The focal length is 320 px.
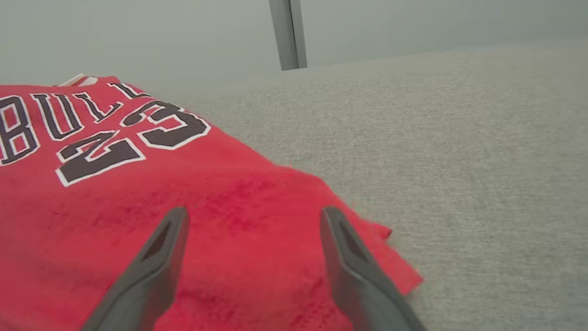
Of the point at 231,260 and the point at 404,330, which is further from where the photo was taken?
the point at 231,260

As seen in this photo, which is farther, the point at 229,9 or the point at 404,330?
the point at 229,9

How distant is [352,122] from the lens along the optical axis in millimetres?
247

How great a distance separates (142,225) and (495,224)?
164mm

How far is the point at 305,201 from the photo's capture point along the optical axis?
0.510 ft

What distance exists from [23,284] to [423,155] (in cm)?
22.6

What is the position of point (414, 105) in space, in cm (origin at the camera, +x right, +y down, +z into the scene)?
(8.8, -4.4, 25.8)

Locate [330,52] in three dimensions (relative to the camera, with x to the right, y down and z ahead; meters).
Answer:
(0.067, -0.219, 0.662)

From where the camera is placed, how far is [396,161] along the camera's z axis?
0.203 meters

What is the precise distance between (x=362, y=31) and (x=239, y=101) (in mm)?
406

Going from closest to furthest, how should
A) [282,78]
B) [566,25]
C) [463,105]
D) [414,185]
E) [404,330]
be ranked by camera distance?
[404,330], [414,185], [463,105], [282,78], [566,25]

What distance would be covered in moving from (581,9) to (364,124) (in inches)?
21.85

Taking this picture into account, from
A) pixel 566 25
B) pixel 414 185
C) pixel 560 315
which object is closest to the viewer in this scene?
pixel 560 315

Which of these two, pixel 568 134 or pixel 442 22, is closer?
pixel 568 134

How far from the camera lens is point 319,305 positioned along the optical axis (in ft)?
0.407

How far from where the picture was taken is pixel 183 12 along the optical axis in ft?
2.162

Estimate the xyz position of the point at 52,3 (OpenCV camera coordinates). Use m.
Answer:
(-0.540, -0.367, 0.670)

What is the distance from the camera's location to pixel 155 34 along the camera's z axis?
0.690m

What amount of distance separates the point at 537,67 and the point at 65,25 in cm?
86.5

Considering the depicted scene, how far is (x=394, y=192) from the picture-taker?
0.182 meters

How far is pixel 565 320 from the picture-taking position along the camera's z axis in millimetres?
121

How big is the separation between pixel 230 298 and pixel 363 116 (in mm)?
174

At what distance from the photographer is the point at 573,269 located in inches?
5.38
